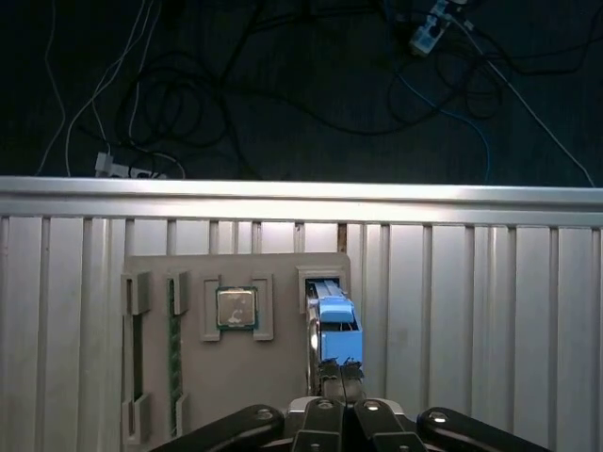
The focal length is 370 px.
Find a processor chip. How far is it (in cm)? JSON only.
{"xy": [236, 301], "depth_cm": 32.6}
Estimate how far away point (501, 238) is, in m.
0.347
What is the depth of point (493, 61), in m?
1.175
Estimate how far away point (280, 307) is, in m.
0.338
